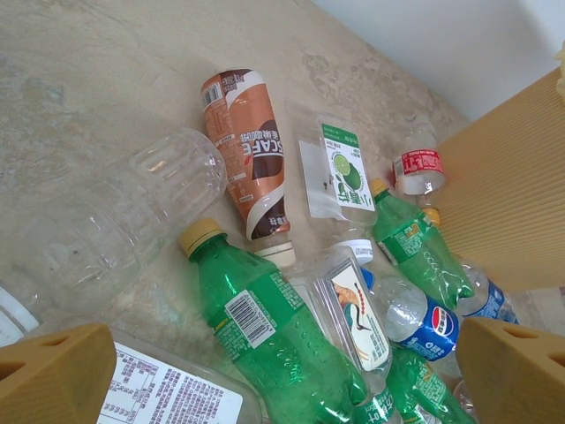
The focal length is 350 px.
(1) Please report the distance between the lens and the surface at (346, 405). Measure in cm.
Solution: The surface at (346, 405) sits about 19.8 cm away.
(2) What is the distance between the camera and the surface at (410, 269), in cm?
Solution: The depth is 37.2 cm.
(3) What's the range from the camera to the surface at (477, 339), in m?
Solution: It's 0.084 m away.
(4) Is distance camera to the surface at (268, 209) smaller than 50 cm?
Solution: Yes
